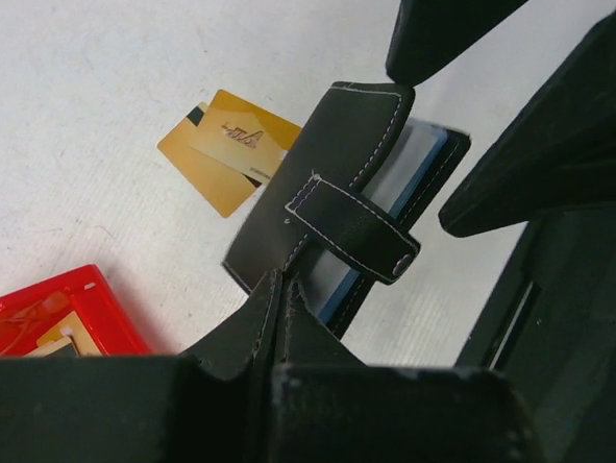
> What's the depth of the black card holder located at (346, 187) in this frame?
It's roughly 14.2 cm from the lens.
> How far is the spot at pixel (355, 16) from where the picture was taken?
Close to 33.2 cm.
> How far apart, point to point, are the spot at pixel (77, 87) and the black card holder located at (346, 187)?
Approximately 30.6 cm.
> Find the distance between the spot at pixel (60, 230) and the spot at pixel (424, 343).
Approximately 30.3 cm.
> What distance separates the spot at pixel (60, 230) from the camera?
32.9 cm.
